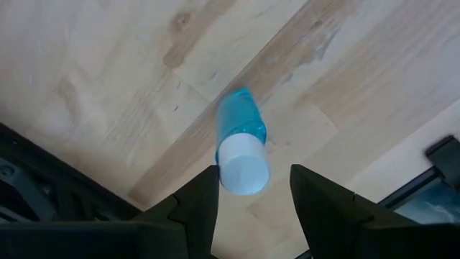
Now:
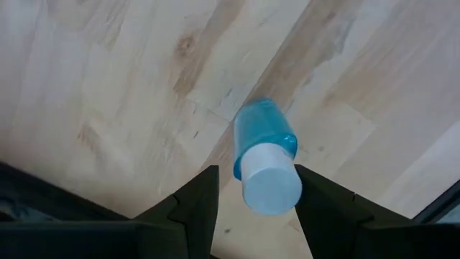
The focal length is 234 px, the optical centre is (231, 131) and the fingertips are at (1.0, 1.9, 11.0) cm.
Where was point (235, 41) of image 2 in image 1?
[229, 27]
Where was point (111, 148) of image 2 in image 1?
[87, 107]
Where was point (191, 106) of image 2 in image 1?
[176, 80]
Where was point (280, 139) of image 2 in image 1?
[255, 128]
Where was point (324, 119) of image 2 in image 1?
[295, 116]
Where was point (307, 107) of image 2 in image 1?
[282, 103]
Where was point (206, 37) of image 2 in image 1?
[202, 17]
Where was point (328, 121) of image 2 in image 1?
[299, 119]
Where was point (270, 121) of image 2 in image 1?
[249, 112]
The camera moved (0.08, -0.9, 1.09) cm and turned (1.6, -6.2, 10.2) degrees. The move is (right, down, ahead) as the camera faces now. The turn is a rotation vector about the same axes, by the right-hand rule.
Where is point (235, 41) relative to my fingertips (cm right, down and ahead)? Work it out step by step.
Match in image 1: (229, 27)
Lens distortion: small
With the camera's turn undone = (229, 27) rotated by (-1.6, 6.2, -10.2) degrees = (236, 34)
Parallax in y = 34 - 41 = -7 px, too small to triangulate
Depth: about 15.8 cm
Right of the camera = (x - centre x) * depth / focal length = (235 - 231) * 15.8 / 234 = 0.3 cm
Down from the camera = (y - centre y) * depth / focal length = (41 - 131) * 15.8 / 234 = -6.1 cm
Offset = (right, down, depth) - fingertips = (0.3, -6.1, 15.8) - (1.0, 1.9, 11.0) = (-0.7, -8.0, 4.8) cm
Would closing now pinch that exact spot? no
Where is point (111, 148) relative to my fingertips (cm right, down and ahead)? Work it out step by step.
Match in image 1: (87, 107)
Lens distortion: small
With the camera's turn undone = (87, 107) rotated by (-1.6, 6.2, -10.2) degrees = (119, 137)
Parallax in y = 137 - 148 = -11 px
Pixels from centre = 137 - 131 = 6 px
Depth = (focal length * move down - pixels from centre * move ahead) / parallax = (234 * (-0.9) - 6 * 1.09) / (-11) = (-210.6 - 6.54) / (-11) = -217.14 / (-11) = 19.7 cm
Right of the camera: about -10.2 cm
Down from the camera: about 1.4 cm
Offset = (right, down, depth) - fingertips = (-10.2, 1.4, 19.7) - (1.0, 1.9, 11.0) = (-11.2, -0.5, 8.7) cm
Would closing now pinch that exact spot? no
